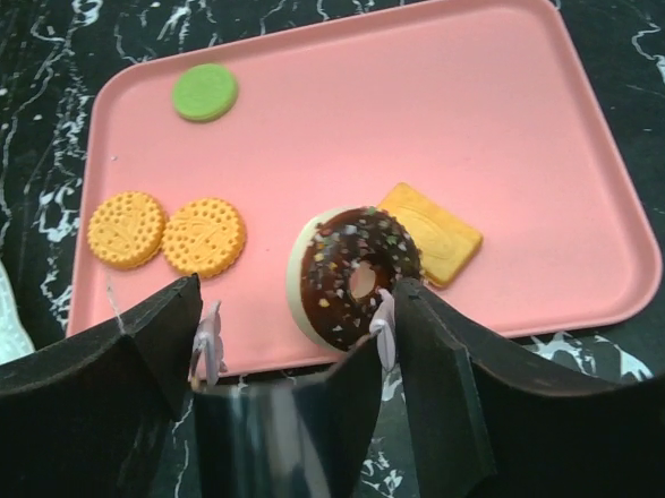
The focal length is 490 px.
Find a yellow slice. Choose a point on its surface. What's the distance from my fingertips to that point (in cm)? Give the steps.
Where the fingertips would meet: at (294, 289), depth ≈ 14.9 cm
Yellow slice: at (448, 240), depth ≈ 25.3 cm
Ahead = object depth − fingertip depth = 25.3 − 14.9 = 10.4 cm
Right of the fingertips ≈ 7.4 cm
Down from the fingertips ≈ -1.3 cm
Distance = √(ahead² + right² + down²) = √(10.4² + 7.4² + (-1.3)²) = 12.8 cm
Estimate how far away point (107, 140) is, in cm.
33.1
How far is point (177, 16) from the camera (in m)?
0.376
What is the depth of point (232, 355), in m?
0.258
